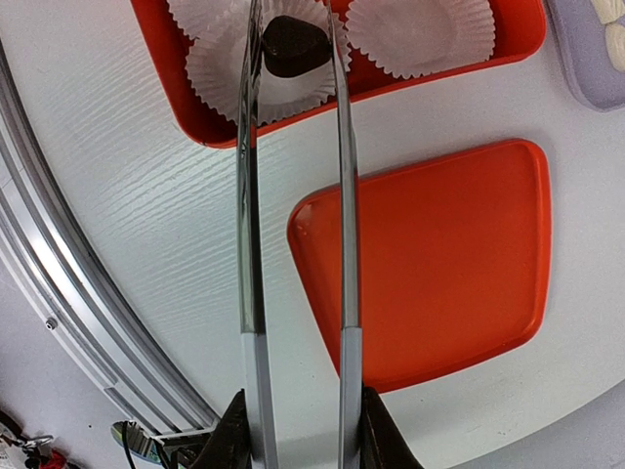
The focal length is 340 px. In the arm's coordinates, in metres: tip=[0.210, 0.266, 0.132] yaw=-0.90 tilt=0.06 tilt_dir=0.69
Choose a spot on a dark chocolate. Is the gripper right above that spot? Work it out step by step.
Dark chocolate: at (296, 46)
Going straight down, the gripper lands at: (302, 235)
Offset right in the image ≈ -0.002 m
Offset up in the image ≈ 0.114 m
Image right, in the arm's axes = (cos(yaw), sin(yaw)) = (cos(-0.90), sin(-0.90)) = (0.622, -0.783)
Image up, in the arm's axes = (-sin(yaw), cos(yaw)) = (0.783, 0.622)
Move = offset right × image right + offset up × image up = -0.002 × (0.622, -0.783) + 0.114 × (0.783, 0.622) = (0.088, 0.072) m
Target = tip + move = (0.210, 0.266) + (0.088, 0.072) = (0.298, 0.338) m
Length of the move = √(0.088² + 0.072²) = 0.114 m
Lined up (within 0.02 m)? 0.114 ≥ 0.02, so no
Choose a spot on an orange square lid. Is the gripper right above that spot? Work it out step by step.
Orange square lid: at (456, 225)
Going straight down, the gripper lands at: (302, 235)
Offset right in the image ≈ 0.105 m
Offset up in the image ≈ 0.007 m
Image right, in the arm's axes = (cos(yaw), sin(yaw)) = (cos(-0.90), sin(-0.90)) = (0.622, -0.783)
Image up, in the arm's axes = (-sin(yaw), cos(yaw)) = (0.783, 0.622)
Move = offset right × image right + offset up × image up = 0.105 × (0.622, -0.783) + 0.007 × (0.783, 0.622) = (0.071, -0.078) m
Target = tip + move = (0.210, 0.266) + (0.071, -0.078) = (0.281, 0.188) m
Length of the move = √(0.071² + (-0.078)²) = 0.105 m
Lined up (within 0.02 m)? 0.105 ≥ 0.02, so no
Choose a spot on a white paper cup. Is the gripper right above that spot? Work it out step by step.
White paper cup: at (413, 38)
Going straight down, the gripper lands at: (302, 235)
Offset right in the image ≈ 0.065 m
Offset up in the image ≈ 0.124 m
Image right, in the arm's axes = (cos(yaw), sin(yaw)) = (cos(-0.90), sin(-0.90)) = (0.622, -0.783)
Image up, in the arm's axes = (-sin(yaw), cos(yaw)) = (0.783, 0.622)
Move = offset right × image right + offset up × image up = 0.065 × (0.622, -0.783) + 0.124 × (0.783, 0.622) = (0.138, 0.026) m
Target = tip + move = (0.210, 0.266) + (0.138, 0.026) = (0.348, 0.292) m
Length of the move = √(0.138² + 0.026²) = 0.140 m
Lined up (within 0.02 m)? 0.140 ≥ 0.02, so no
